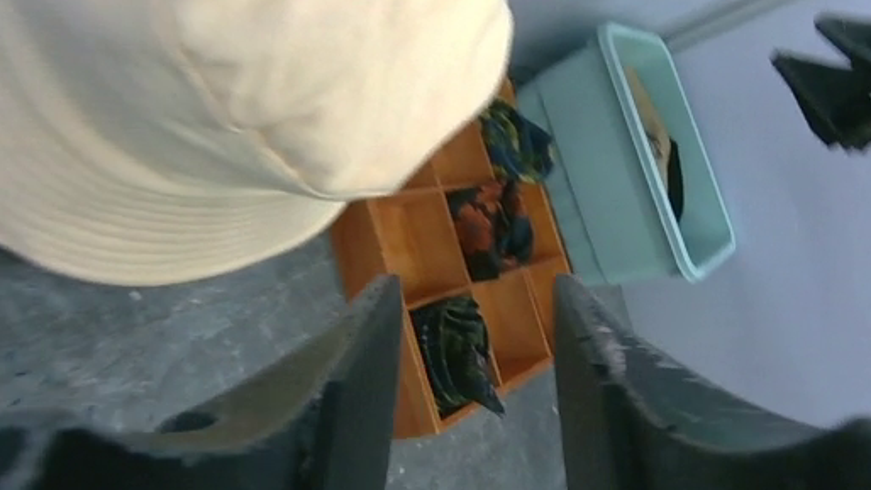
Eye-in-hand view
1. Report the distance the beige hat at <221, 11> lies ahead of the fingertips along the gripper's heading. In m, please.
~0.080 m
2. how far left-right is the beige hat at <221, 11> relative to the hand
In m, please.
left 0.072 m
